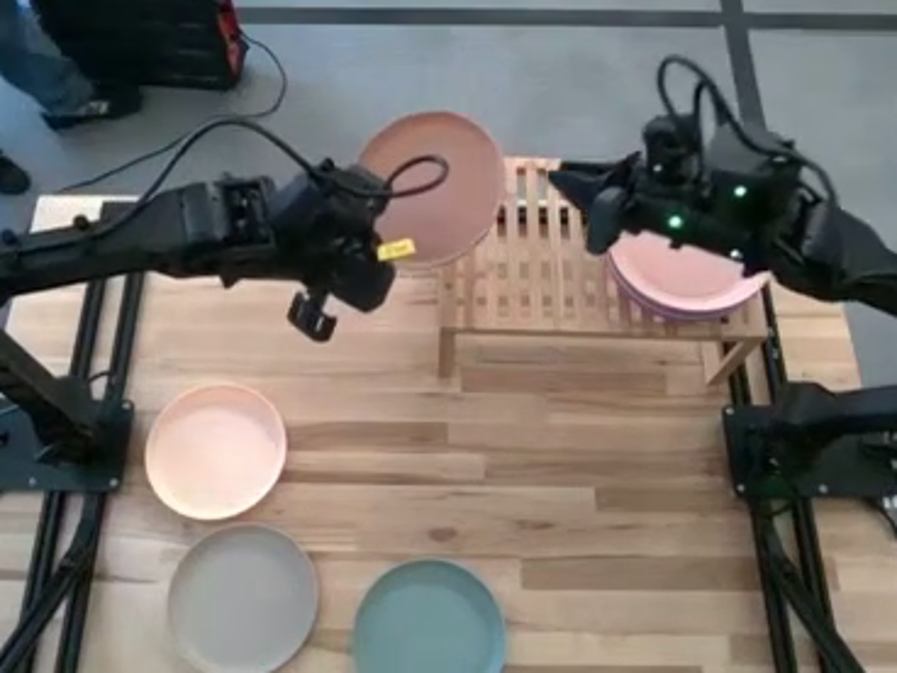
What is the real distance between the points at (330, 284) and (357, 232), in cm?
6.6
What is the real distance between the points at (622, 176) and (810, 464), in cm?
44.1
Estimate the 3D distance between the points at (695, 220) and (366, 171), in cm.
31.4
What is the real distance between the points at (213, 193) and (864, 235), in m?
0.559
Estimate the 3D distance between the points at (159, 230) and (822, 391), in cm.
74.4
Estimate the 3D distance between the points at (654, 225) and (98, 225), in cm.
49.8
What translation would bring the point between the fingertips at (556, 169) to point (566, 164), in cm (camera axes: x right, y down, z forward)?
1.1, -0.6, 0.5
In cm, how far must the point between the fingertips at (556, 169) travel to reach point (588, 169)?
3.2
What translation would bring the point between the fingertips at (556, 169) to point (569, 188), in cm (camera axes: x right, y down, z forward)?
0.7, 2.4, -2.4
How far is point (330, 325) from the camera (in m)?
0.813
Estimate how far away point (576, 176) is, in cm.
75.1
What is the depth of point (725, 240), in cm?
69.5
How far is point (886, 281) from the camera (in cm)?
65.5
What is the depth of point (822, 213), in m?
0.670
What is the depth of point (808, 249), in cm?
65.5
